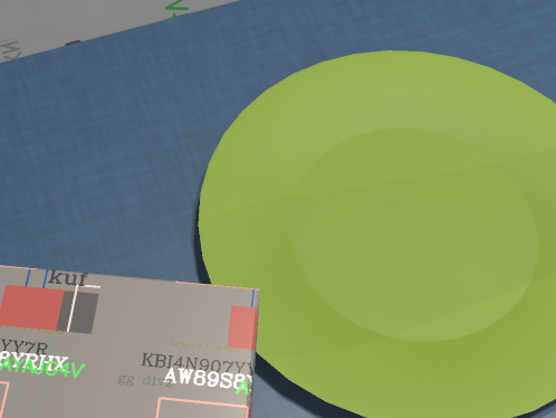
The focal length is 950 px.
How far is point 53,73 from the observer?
660mm

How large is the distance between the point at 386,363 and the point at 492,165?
0.16m

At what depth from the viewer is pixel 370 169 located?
624 mm

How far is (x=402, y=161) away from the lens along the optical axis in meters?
0.63

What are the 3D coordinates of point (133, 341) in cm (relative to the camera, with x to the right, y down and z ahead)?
(-3.8, 3.5, 24.7)

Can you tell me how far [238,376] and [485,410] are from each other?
1.043ft

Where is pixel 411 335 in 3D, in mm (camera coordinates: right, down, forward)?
(78, 75, 563)

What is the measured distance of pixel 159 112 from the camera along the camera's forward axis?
64.6 cm

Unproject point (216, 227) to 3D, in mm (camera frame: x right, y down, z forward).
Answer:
(-38, 11, 583)

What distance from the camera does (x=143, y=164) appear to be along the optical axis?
2.044 ft

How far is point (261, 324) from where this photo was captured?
21.66 inches

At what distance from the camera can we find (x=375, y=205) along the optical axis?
610mm

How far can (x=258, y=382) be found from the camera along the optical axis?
547 mm

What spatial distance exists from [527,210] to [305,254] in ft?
0.48

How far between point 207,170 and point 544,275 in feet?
0.71

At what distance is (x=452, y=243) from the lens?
23.54 inches
